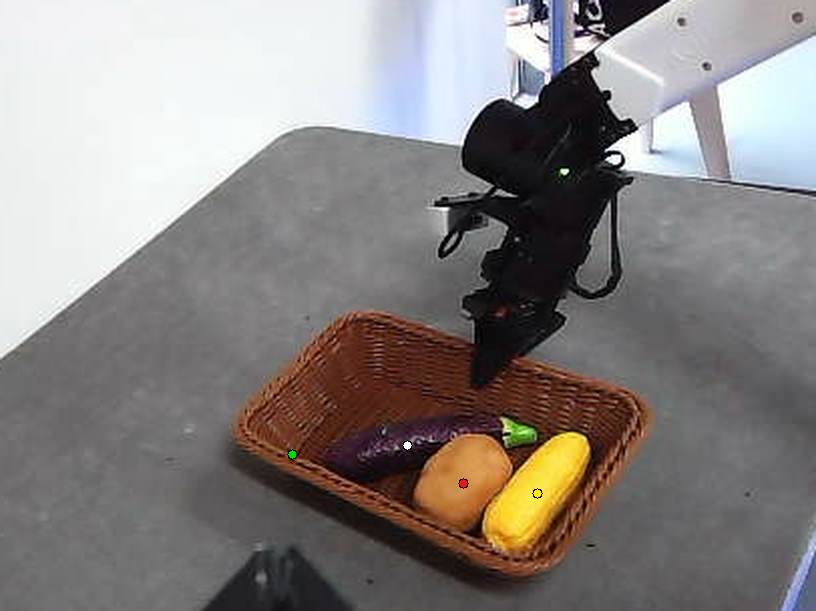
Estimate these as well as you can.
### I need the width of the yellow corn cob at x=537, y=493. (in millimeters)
42 millimetres

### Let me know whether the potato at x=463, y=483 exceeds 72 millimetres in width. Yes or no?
No

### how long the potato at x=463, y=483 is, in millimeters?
80 millimetres

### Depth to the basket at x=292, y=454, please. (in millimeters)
746 millimetres

